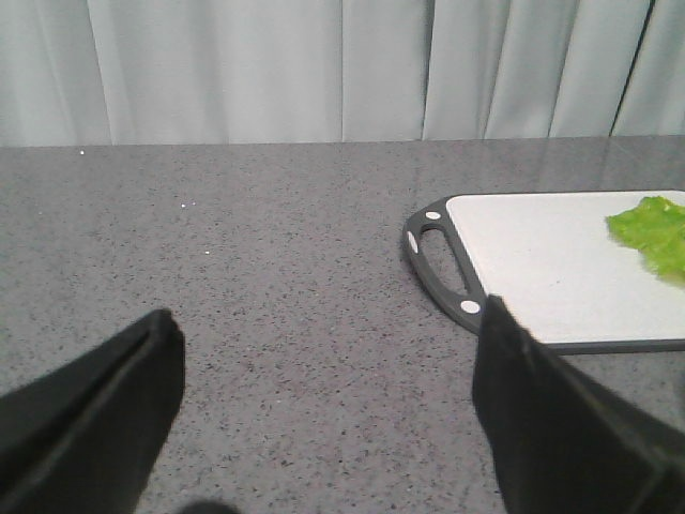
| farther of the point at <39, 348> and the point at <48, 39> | the point at <48, 39> |
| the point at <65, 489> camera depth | 7.1 cm |
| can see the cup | no |
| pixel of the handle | <441, 257> |
